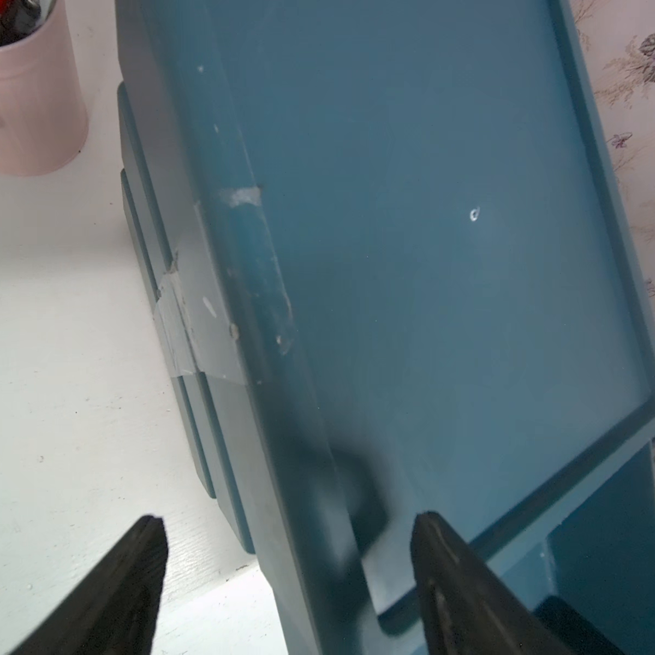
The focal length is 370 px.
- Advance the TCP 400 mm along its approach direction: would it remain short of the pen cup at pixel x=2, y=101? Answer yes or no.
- no
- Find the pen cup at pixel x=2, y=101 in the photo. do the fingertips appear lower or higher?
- lower
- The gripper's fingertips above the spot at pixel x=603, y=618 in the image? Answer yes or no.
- yes
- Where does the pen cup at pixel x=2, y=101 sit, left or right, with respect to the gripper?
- left
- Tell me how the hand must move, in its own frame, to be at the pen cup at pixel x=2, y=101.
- left 155 mm, then up 99 mm, then forward 163 mm
